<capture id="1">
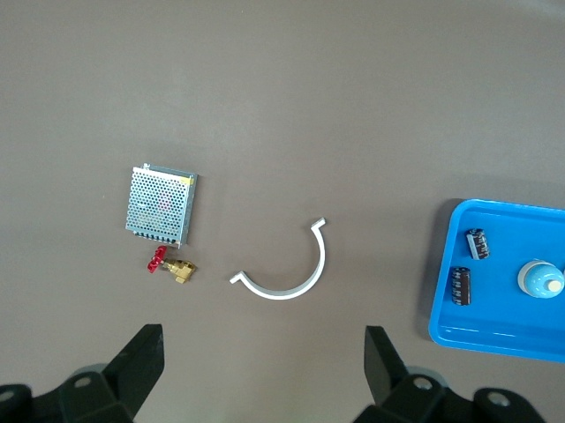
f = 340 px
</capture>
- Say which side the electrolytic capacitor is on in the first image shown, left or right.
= right
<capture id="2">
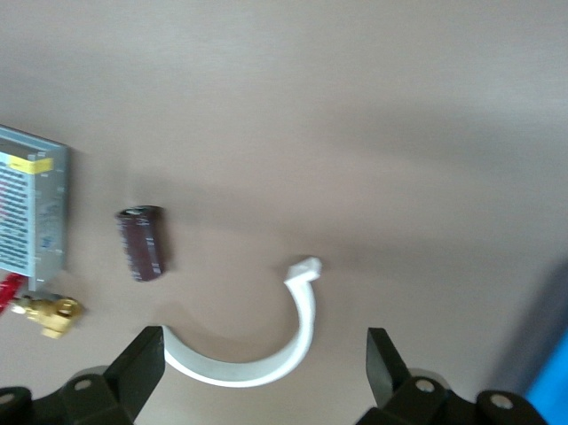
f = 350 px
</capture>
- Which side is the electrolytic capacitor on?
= left
